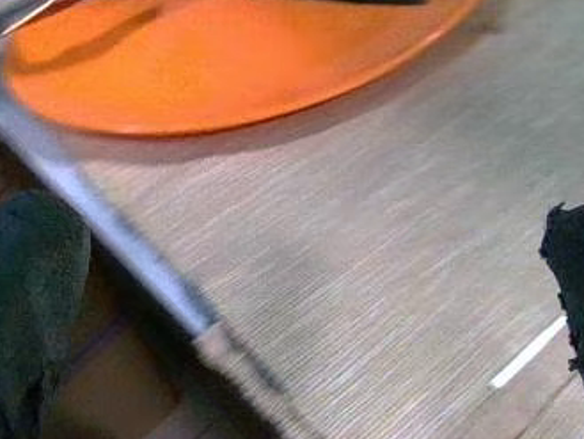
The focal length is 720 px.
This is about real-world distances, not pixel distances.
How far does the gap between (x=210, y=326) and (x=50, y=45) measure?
0.187m

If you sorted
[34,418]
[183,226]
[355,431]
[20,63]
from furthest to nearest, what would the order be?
[20,63] → [183,226] → [355,431] → [34,418]

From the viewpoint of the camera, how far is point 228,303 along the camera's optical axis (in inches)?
10.03

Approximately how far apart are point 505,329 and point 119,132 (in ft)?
0.571

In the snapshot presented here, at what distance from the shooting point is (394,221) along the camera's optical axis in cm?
26.5

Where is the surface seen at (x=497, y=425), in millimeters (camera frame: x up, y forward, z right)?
(-59, 213, 59)

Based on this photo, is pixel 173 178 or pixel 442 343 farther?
pixel 173 178

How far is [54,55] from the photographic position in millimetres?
352

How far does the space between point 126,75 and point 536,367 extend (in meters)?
0.222

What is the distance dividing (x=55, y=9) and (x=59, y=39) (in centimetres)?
2.5

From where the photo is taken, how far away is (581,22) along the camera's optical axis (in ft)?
1.044

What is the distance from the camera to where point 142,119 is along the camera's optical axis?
1.002ft

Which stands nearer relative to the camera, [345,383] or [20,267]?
[20,267]

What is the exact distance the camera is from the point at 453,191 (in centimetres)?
26.9

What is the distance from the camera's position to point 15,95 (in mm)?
334

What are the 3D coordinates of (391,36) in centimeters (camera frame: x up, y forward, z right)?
(8.0, 31.1, 4.3)

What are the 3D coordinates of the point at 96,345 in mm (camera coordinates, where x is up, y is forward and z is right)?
(-137, 795, -214)

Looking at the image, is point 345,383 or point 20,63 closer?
point 345,383

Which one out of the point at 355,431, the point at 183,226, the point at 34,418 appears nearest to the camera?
the point at 34,418

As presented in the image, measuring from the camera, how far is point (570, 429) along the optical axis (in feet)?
0.687

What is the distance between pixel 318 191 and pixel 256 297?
0.051 m

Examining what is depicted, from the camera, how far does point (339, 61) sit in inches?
12.24

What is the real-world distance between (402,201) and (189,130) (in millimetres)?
92
